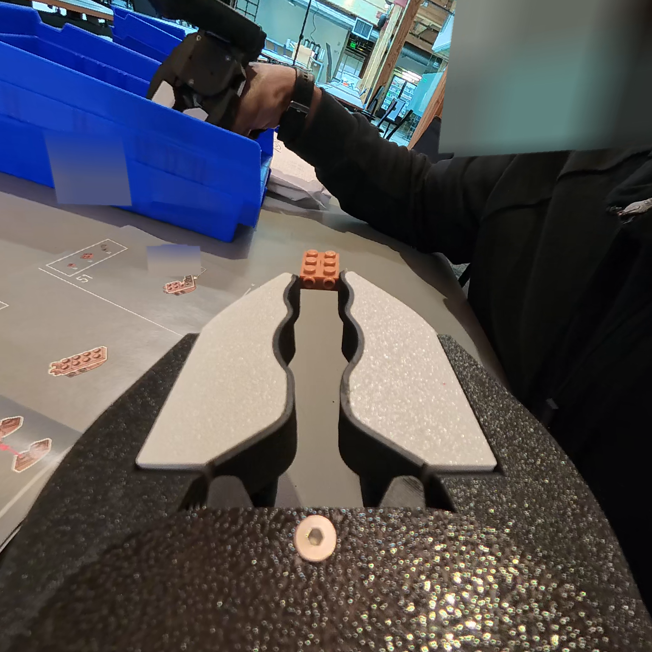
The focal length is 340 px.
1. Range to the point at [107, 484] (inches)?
Its depth is about 2.4 in.
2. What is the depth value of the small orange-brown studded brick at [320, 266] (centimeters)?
The camera is 14.3 cm from the small orange-brown studded brick at [320, 266].
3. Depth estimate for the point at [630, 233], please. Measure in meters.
Roughly 0.237 m from the viewpoint.
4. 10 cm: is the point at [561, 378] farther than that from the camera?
yes
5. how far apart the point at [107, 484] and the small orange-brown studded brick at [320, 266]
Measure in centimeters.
10.5 cm or so.
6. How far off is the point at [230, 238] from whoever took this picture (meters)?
About 0.337 m.
